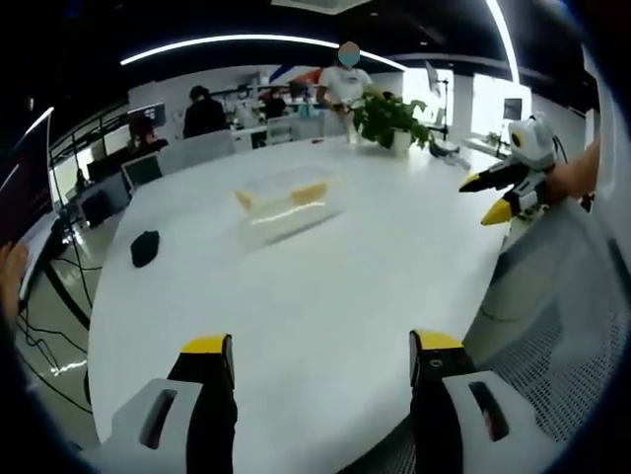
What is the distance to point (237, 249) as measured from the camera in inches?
12.27

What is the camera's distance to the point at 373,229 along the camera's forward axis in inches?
13.66

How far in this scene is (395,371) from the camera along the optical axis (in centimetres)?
15.3

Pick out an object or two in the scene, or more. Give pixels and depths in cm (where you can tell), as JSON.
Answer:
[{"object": "potted plant", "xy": [389, 117], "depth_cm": 69.5}, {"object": "clear container", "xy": [288, 197]}, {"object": "white table", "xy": [326, 296], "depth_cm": 23.4}]

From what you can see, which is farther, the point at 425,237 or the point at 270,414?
the point at 425,237

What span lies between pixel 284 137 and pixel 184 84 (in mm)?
2952

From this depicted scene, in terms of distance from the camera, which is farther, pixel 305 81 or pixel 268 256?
pixel 305 81

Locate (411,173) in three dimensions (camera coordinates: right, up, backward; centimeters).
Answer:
(29.6, 21.0, -61.7)

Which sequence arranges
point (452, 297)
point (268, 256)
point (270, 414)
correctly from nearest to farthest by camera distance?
point (270, 414) < point (452, 297) < point (268, 256)

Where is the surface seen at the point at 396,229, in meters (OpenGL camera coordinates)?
(0.130, 0.014, -0.345)

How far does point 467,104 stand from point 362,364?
19.459 ft

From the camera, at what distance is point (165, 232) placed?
36.5 cm

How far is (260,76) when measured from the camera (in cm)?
380.7

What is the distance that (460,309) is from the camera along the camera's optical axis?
0.199 meters

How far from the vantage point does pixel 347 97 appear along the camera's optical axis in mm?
1398

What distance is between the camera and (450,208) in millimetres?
410

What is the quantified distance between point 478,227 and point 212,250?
507mm
